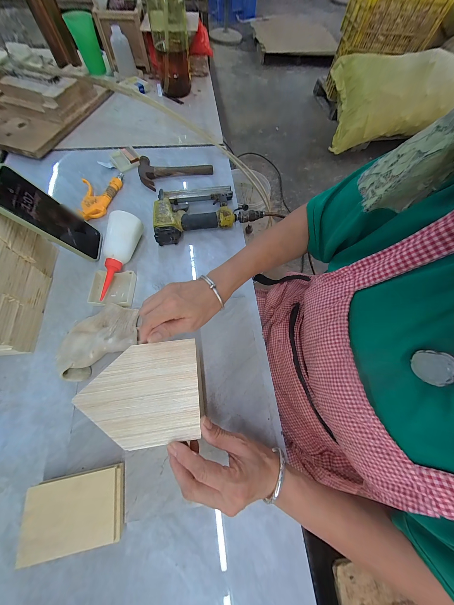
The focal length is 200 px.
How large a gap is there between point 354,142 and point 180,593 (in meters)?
2.34

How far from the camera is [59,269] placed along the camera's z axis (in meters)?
0.41

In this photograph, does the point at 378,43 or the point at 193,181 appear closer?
the point at 193,181

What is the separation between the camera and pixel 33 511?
0.803 ft

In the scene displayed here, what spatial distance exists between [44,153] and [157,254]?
460mm

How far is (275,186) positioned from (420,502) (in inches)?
67.58

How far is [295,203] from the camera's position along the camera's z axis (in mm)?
1455

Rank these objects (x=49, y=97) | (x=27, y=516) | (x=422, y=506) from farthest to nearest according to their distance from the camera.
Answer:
(x=49, y=97) > (x=27, y=516) > (x=422, y=506)

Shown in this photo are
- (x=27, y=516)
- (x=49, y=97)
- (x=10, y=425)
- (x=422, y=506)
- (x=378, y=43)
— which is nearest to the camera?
(x=422, y=506)

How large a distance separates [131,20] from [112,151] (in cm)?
47.2

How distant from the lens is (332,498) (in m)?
0.23

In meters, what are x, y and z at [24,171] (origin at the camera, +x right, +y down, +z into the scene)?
(-0.543, -0.351, 0.534)

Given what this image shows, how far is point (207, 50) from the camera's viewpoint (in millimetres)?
724

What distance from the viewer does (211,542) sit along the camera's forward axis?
262 mm

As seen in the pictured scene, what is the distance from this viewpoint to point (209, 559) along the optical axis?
0.26 metres

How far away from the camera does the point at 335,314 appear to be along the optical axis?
0.23m

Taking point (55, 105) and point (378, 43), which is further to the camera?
point (378, 43)

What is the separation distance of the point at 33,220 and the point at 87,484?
39.6 centimetres

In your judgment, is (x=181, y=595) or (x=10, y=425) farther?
(x=10, y=425)

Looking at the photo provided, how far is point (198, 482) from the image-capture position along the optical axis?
0.679ft

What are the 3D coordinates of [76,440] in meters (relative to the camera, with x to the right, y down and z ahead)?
(-0.224, 0.205, 0.295)

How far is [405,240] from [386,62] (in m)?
2.13

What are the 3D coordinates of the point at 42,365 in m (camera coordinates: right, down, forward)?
(-0.311, 0.106, 0.336)
